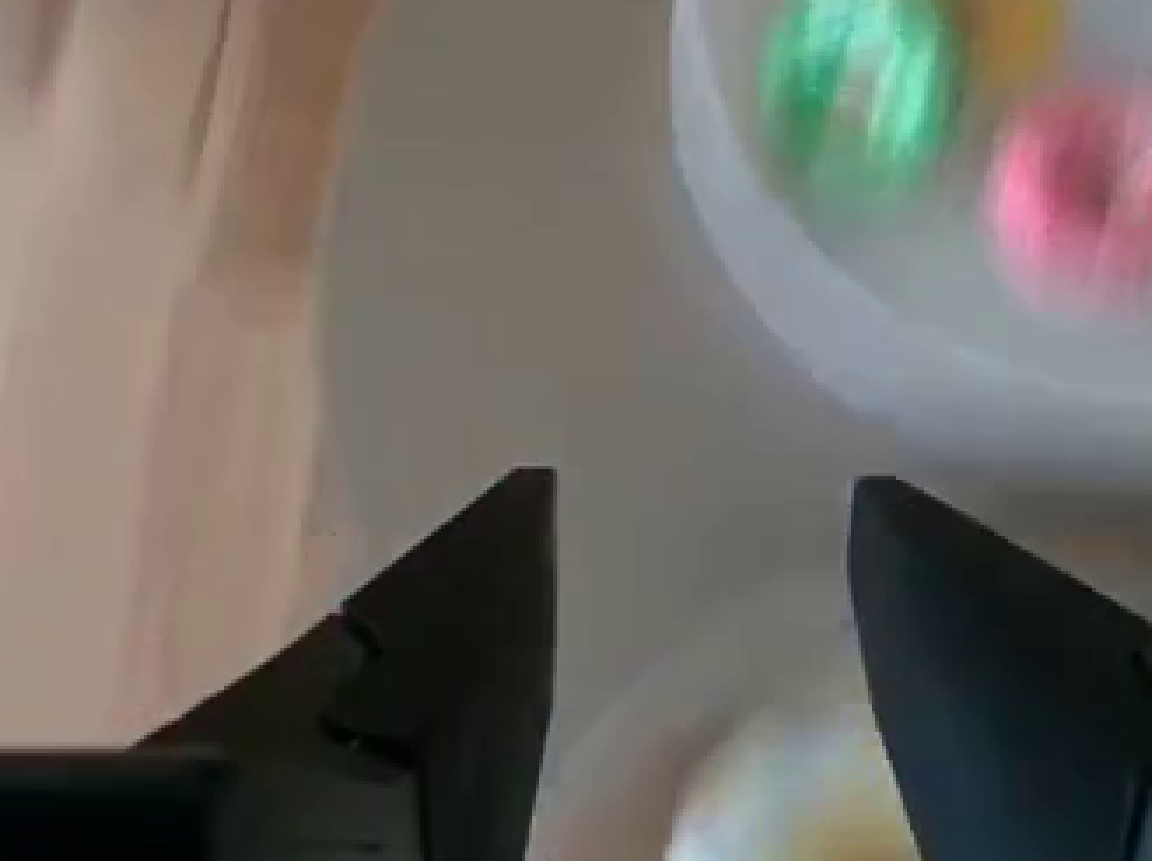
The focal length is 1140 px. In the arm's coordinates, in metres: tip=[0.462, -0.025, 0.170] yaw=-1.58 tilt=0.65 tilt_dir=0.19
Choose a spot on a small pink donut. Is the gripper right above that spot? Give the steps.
Small pink donut: at (1101, 190)
Going straight down, the gripper lands at: (779, 612)
Gap right in the picture ≈ 0.076 m
Gap up in the picture ≈ 0.089 m
Picture right, in the arm's axes = (cos(yaw), sin(yaw)) = (cos(-1.58), sin(-1.58)) = (-0.009, -1.000)
Picture up, in the arm's axes = (-sin(yaw), cos(yaw)) = (1.000, -0.009)
Move = gap right × picture right + gap up × picture up = 0.076 × (-0.009, -1.000) + 0.089 × (1.000, -0.009) = (0.088, -0.077) m
Target = tip + move = (0.462, -0.025) + (0.088, -0.077) = (0.550, -0.102) m
Length of the move = √(0.088² + (-0.077)²) = 0.117 m
Lined up (within 0.02 m)? 0.117 ≥ 0.02, so no
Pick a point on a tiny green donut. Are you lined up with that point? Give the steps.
Tiny green donut: at (863, 47)
Going straight down, the gripper lands at: (779, 612)
Gap right in the picture ≈ 0.027 m
Gap up in the picture ≈ 0.131 m
Picture right, in the arm's axes = (cos(yaw), sin(yaw)) = (cos(-1.58), sin(-1.58)) = (-0.009, -1.000)
Picture up, in the arm's axes = (-sin(yaw), cos(yaw)) = (1.000, -0.009)
Move = gap right × picture right + gap up × picture up = 0.027 × (-0.009, -1.000) + 0.131 × (1.000, -0.009) = (0.131, -0.028) m
Target = tip + move = (0.462, -0.025) + (0.131, -0.028) = (0.593, -0.053) m
Length of the move = √(0.131² + (-0.028)²) = 0.134 m
Lined up (within 0.02 m)? 0.134 ≥ 0.02, so no
